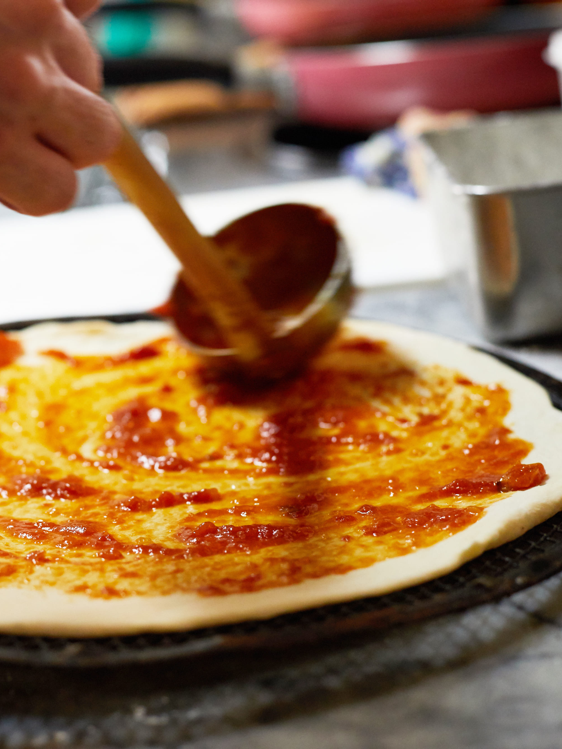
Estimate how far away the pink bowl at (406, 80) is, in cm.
128.4
